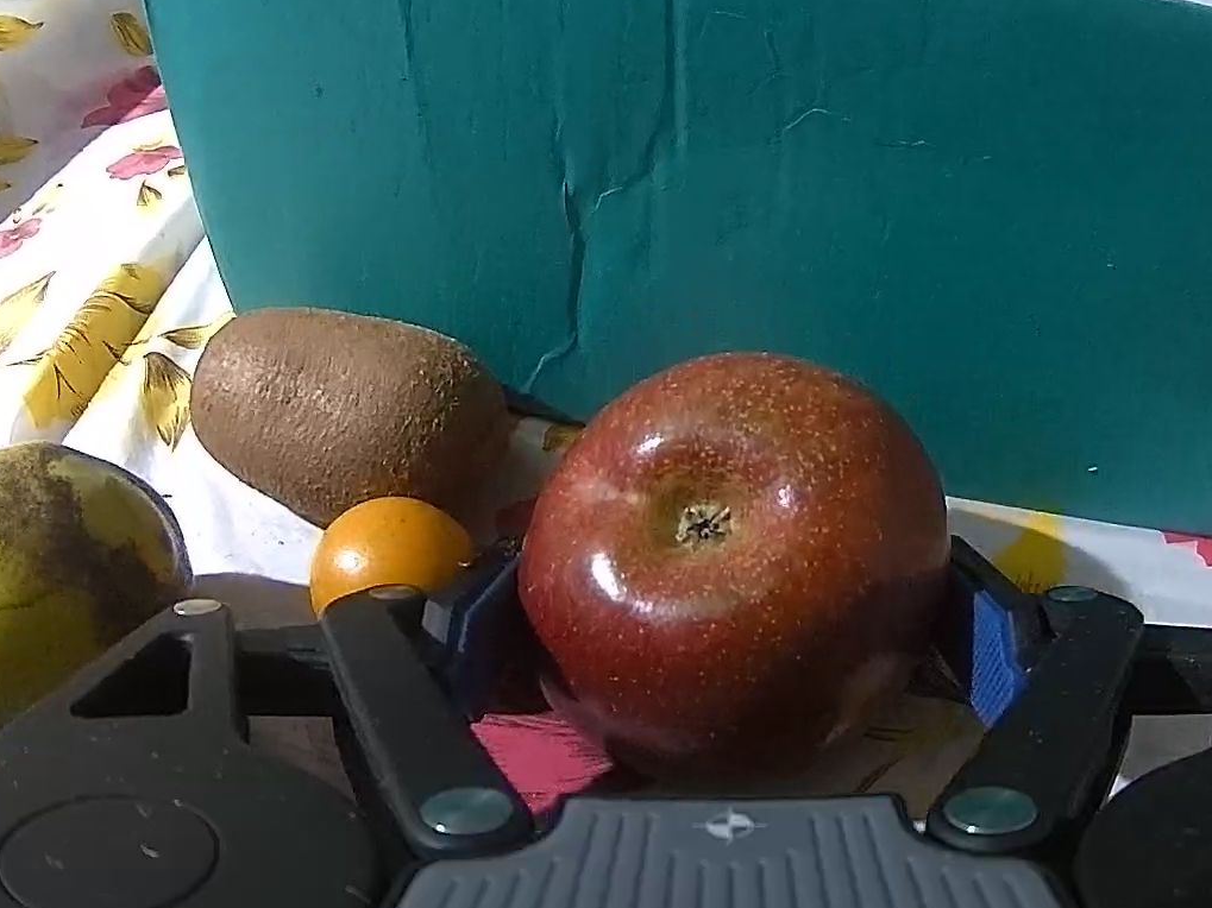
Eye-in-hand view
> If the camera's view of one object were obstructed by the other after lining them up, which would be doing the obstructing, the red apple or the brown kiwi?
the red apple
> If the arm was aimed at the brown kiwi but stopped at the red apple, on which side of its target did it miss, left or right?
right
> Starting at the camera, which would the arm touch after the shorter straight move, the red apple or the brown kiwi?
the red apple
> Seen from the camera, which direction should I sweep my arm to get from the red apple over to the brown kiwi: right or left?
left
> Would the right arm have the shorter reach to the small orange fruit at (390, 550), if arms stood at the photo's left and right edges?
no
